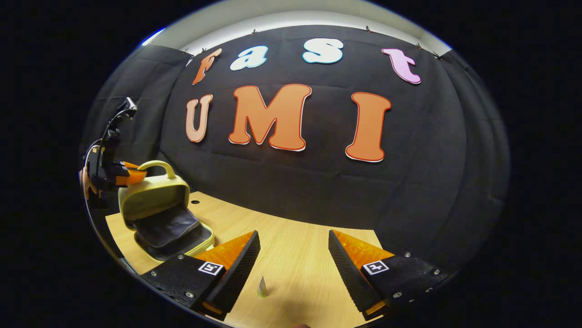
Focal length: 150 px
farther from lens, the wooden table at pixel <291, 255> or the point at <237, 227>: point at <237, 227>
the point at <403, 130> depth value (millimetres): 433
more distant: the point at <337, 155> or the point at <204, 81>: point at <204, 81>
